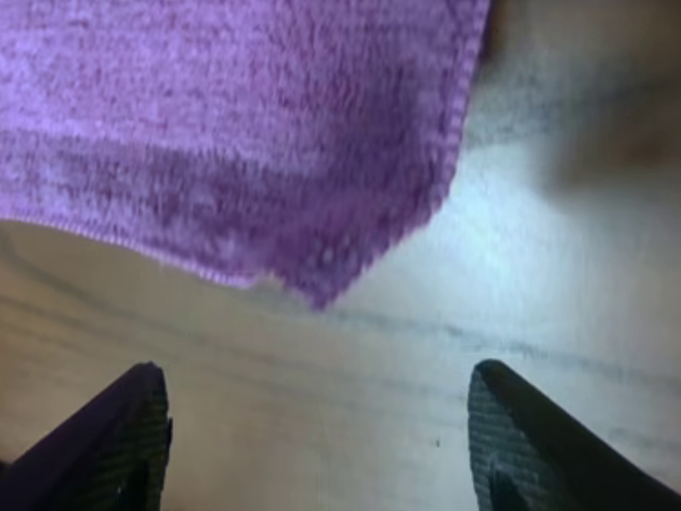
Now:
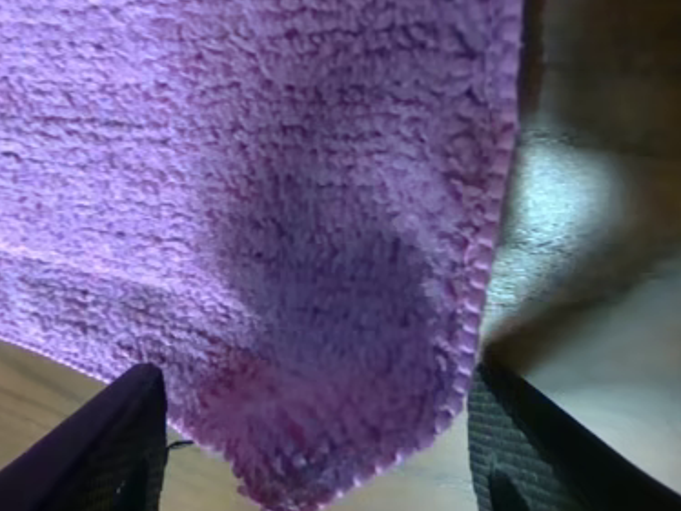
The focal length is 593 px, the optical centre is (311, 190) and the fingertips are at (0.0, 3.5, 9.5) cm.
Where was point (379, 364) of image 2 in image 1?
[377, 182]
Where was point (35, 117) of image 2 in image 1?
out of view
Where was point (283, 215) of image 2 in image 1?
[313, 61]
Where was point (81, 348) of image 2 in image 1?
[101, 213]
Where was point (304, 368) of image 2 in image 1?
[309, 201]
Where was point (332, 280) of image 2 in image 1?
[342, 117]
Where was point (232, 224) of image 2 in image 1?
[268, 74]
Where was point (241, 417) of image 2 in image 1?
[268, 241]
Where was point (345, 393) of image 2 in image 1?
[348, 213]
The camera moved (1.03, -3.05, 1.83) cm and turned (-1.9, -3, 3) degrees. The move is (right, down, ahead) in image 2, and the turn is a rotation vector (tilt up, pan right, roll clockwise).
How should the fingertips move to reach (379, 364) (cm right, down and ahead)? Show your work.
In image 1: (377, 182)
Lens distortion: small
With the camera's turn undone = (377, 182) rotated by (1.9, 3, -3) degrees = (408, 158)
Disparity in y = 158 - 364 = -206 px
Pixels from centre = 158 - 190 = -32 px
Depth = (focal length * move down - pixels from centre * move ahead) / disparity = (593 * (-3.05) - (-32) * 1.83) / (-206) = (-1808.65 - (-58.56)) / (-206) = -1750.09 / (-206) = 8.5 cm
Right of the camera = (x - centre x) * depth / focal length = (379 - 311) * 8.5 / 593 = 1.0 cm
Down from the camera = (y - centre y) * depth / focal length = (364 - 190) * 8.5 / 593 = 2.5 cm
From the fingertips = (right, down, depth) - fingertips = (1.0, 2.5, 8.5) - (0.0, 3.5, 9.5) = (1.0, -1.0, -1.0) cm
Between the fingers? maybe
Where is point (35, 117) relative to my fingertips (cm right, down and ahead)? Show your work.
In image 1: out of view, so can't triangulate
Depth by eye ≈ 10.4 cm
Right of the camera = (x - centre x) * depth / focal length = (35 - 311) * 10.4 / 593 = -4.8 cm
Down from the camera = (y - centre y) * depth / focal length = (117 - 190) * 10.4 / 593 = -1.3 cm
From the fingertips = (right, down, depth) - fingertips = (-4.8, -1.3, 10.4) - (0.0, 3.5, 9.5) = (-4.8, -4.8, 0.9) cm
Between the fingers? no
